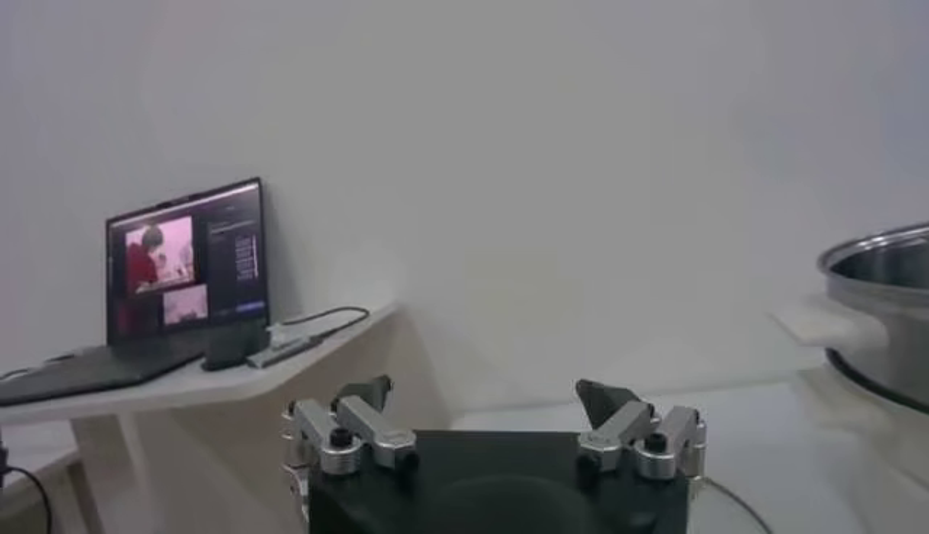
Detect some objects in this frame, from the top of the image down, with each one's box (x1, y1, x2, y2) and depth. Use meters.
1. black laptop: [0, 178, 270, 406], 0.853 m
2. white electric pot: [774, 223, 929, 533], 0.295 m

